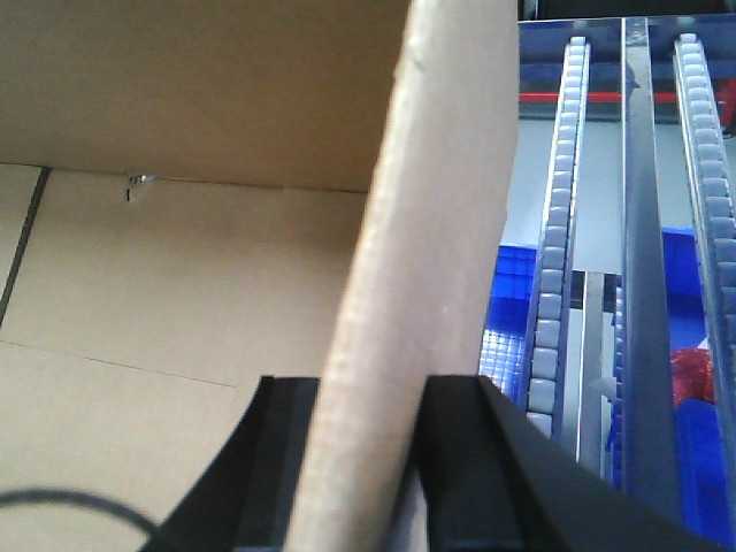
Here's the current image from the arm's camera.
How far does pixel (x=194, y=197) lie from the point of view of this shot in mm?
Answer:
Depth: 388 mm.
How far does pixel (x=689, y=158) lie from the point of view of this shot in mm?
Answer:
Depth: 721 mm.
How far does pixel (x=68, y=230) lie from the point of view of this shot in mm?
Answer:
Depth: 409 mm.
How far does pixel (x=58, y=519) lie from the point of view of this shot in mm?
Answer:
Depth: 324 mm.
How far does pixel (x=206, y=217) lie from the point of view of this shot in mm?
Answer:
Depth: 381 mm.
